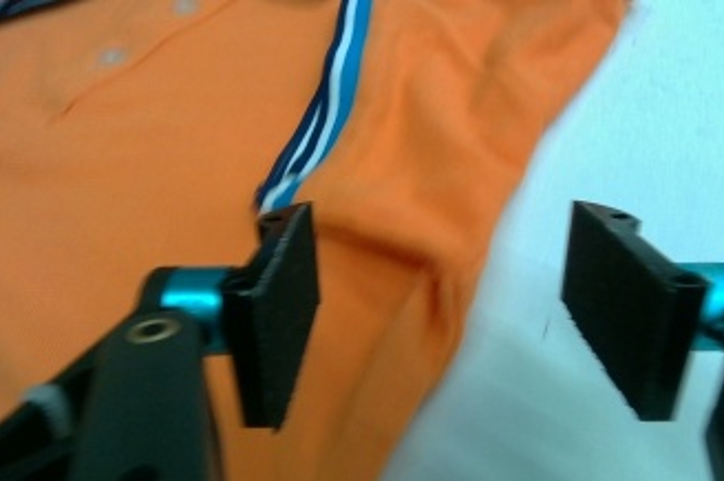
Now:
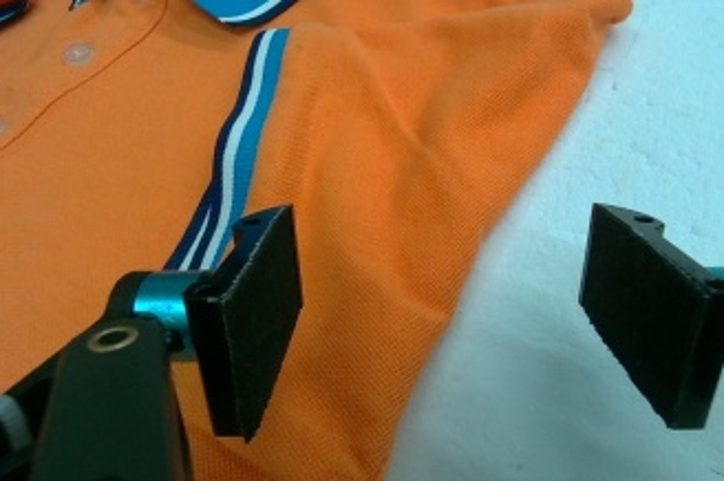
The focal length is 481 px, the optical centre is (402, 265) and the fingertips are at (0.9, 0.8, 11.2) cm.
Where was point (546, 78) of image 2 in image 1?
[583, 30]
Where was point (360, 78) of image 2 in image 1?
[435, 25]
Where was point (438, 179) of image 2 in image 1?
[506, 89]
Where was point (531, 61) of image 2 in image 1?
[573, 16]
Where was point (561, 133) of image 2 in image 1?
[593, 73]
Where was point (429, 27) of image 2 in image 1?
out of view
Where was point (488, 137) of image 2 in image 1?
[541, 66]
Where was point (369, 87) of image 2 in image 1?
[442, 31]
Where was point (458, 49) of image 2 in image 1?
[513, 7]
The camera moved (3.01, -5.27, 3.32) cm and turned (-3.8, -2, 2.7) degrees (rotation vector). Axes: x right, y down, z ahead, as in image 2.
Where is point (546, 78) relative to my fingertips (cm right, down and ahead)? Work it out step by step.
Match in image 1: (583, 30)
Lens distortion: small
With the camera's turn undone = (583, 30) rotated by (3.8, 2, -2.7) degrees = (597, -24)
Disparity in y = -24 - 78 = -102 px
Pixels from centre = -24 - 265 = -289 px
Depth = (focal length * move down - pixels from centre * move ahead) / disparity = (481 * (-5.27) - (-289) * 3.32) / (-102) = (-2534.87 - (-959.48)) / (-102) = -1575.39 / (-102) = 15.4 cm
Right of the camera = (x - centre x) * depth / focal length = (546 - 402) * 15.4 / 481 = 4.6 cm
Down from the camera = (y - centre y) * depth / focal length = (78 - 265) * 15.4 / 481 = -6.0 cm
Offset = (right, down, depth) - fingertips = (4.6, -6.0, 15.4) - (0.9, 0.8, 11.2) = (3.7, -6.8, 4.2) cm
Is that point where the fingertips would close? no
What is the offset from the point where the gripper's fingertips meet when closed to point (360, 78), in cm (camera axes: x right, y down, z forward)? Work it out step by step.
Match in image 1: (435, 25)
Lens distortion: small
With the camera's turn undone = (435, 25) rotated by (3.8, 2, -2.7) degrees = (441, -19)
Disparity in y = -19 - 78 = -97 px
Pixels from centre = -19 - 265 = -284 px
Depth = (focal length * move down - pixels from centre * move ahead) / disparity = (481 * (-5.27) - (-284) * 3.32) / (-97) = (-2534.87 - (-942.88)) / (-97) = -1591.99 / (-97) = 16.4 cm
Right of the camera = (x - centre x) * depth / focal length = (360 - 402) * 16.4 / 481 = -1.4 cm
Down from the camera = (y - centre y) * depth / focal length = (78 - 265) * 16.4 / 481 = -6.4 cm
Offset = (right, down, depth) - fingertips = (-1.4, -6.4, 16.4) - (0.9, 0.8, 11.2) = (-2.3, -7.2, 5.2) cm
Is that point where the fingertips would close? no
